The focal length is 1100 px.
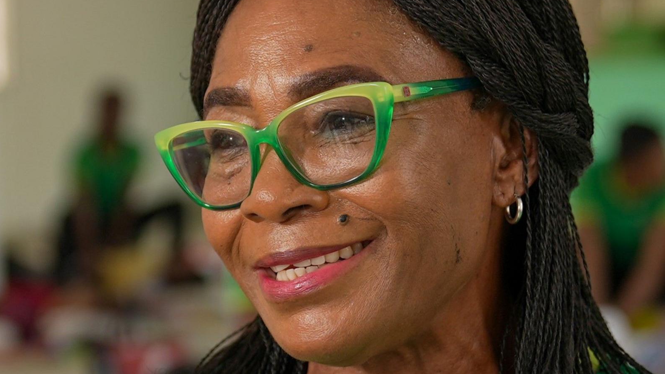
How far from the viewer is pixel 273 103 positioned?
105cm

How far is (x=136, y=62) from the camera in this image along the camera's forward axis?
10.9 meters

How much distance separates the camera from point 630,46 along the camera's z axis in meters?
8.35

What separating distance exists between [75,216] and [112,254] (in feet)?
1.06

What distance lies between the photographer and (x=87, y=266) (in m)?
6.32

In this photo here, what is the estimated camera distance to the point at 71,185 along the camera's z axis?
21.4ft

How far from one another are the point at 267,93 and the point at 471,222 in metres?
0.24

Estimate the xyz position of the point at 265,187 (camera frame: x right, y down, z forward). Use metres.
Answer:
(-0.06, 0.00, 1.04)

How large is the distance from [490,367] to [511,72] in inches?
12.8

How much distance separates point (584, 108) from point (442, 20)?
8.0 inches

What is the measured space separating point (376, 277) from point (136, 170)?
5.60 meters

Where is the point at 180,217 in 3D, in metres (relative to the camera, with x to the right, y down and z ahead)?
(-0.99, 0.20, 7.06)

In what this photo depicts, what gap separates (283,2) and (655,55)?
25.1ft

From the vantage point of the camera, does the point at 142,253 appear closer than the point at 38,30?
Yes

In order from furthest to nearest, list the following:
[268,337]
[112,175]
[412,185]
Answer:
1. [112,175]
2. [268,337]
3. [412,185]

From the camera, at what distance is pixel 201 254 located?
7.42 meters

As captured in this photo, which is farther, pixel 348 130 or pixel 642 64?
pixel 642 64

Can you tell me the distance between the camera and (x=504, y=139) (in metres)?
1.14

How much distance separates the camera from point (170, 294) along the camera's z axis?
6.78 meters

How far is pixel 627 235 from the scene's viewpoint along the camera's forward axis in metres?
4.62

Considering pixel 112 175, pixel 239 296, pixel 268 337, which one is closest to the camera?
pixel 268 337

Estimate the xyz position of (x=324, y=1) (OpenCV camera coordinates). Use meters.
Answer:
(-0.01, -0.18, 1.06)

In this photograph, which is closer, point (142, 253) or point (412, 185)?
point (412, 185)
